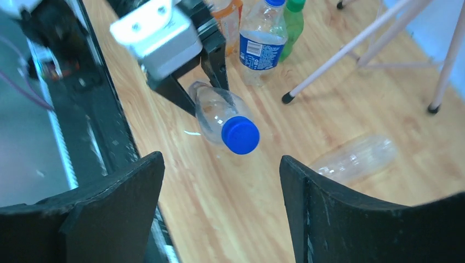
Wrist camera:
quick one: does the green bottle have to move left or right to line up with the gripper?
left
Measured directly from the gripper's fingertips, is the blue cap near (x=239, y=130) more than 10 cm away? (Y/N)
N
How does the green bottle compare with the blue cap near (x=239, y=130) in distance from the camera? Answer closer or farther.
farther
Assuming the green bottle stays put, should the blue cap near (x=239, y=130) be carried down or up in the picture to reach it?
up
